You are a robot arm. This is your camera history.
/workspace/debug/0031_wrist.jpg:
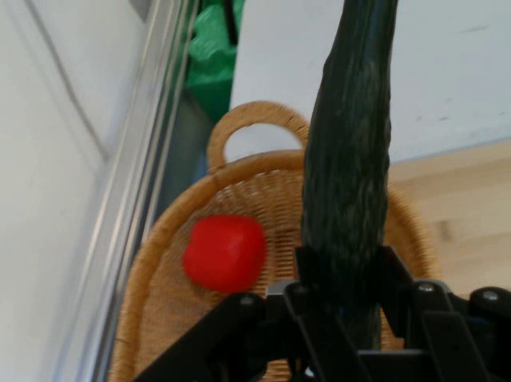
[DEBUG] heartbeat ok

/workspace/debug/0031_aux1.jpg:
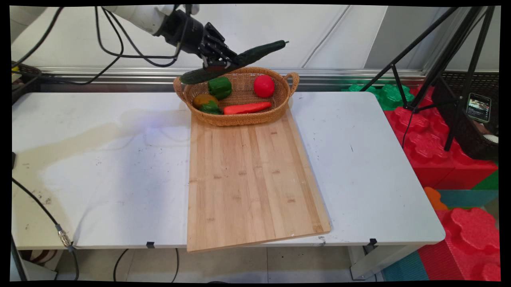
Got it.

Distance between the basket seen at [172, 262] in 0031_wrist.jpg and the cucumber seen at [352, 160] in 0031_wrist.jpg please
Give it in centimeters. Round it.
34 cm
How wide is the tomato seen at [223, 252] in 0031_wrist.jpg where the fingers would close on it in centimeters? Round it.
7 cm
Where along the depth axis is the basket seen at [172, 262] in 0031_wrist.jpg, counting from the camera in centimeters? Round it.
47 cm
